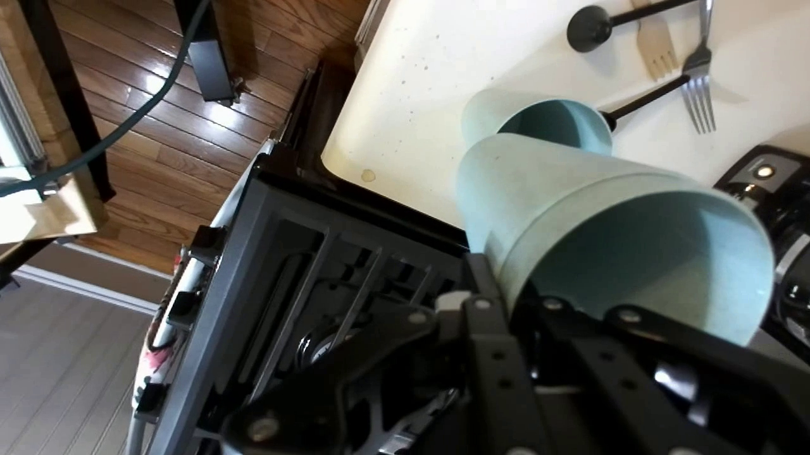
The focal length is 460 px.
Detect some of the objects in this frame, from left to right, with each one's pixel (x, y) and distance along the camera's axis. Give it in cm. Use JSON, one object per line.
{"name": "black gas stove", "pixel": [307, 256], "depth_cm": 44.8}
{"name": "black spoon", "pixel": [591, 26], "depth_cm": 38.5}
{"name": "black spoon", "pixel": [611, 118], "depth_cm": 42.2}
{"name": "wooden fork", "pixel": [654, 42], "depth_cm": 40.9}
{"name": "metal fork", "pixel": [696, 93], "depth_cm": 43.3}

